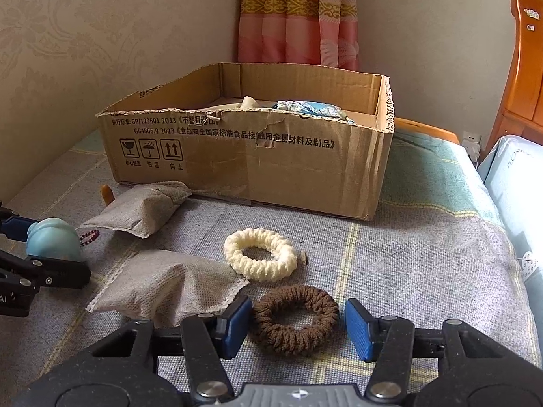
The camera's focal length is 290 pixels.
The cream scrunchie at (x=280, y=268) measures 2in across.
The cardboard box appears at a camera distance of 8in.
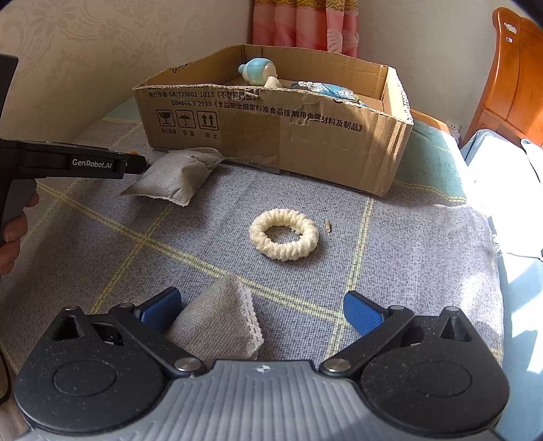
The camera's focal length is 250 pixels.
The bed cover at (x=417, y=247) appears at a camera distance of 7in.
